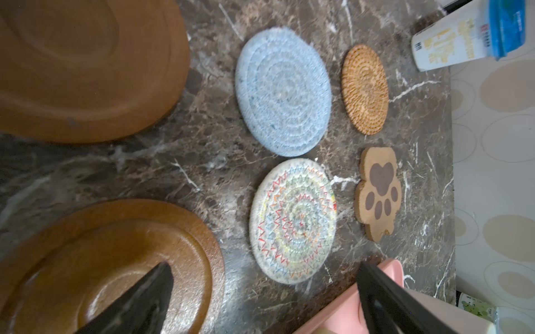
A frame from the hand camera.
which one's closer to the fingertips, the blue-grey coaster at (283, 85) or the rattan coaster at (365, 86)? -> the blue-grey coaster
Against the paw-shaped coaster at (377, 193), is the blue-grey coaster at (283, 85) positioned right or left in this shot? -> left
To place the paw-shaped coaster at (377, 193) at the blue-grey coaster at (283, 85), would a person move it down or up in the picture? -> up
